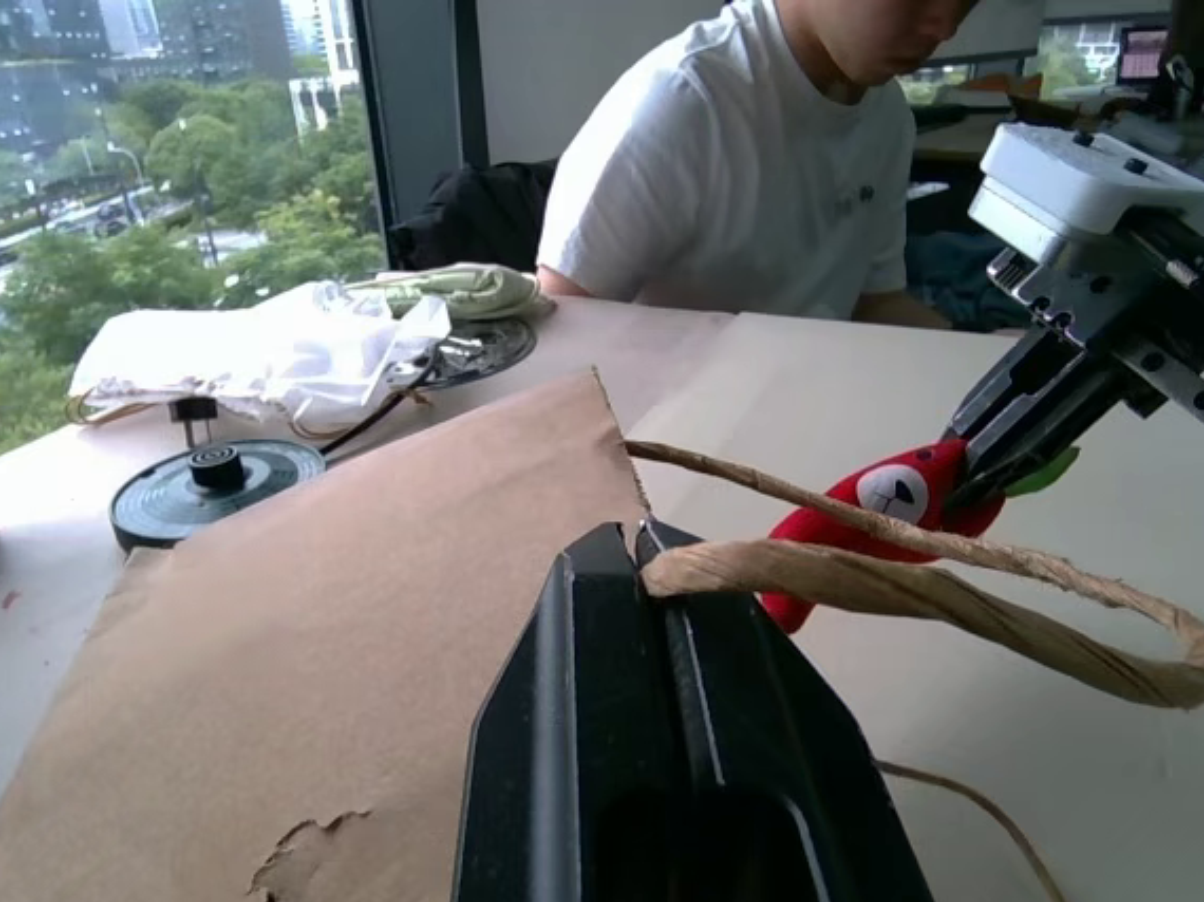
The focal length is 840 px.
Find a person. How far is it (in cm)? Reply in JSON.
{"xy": [776, 170], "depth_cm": 83.0}
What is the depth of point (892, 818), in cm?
6.0
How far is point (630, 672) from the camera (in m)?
0.06
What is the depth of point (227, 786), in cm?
12.8
